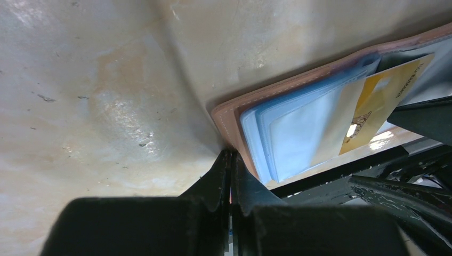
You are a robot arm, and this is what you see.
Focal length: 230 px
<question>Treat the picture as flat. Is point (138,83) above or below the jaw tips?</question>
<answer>above</answer>
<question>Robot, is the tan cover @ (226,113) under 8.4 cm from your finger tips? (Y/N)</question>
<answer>Y</answer>
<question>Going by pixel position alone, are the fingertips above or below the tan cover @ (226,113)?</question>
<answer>below</answer>
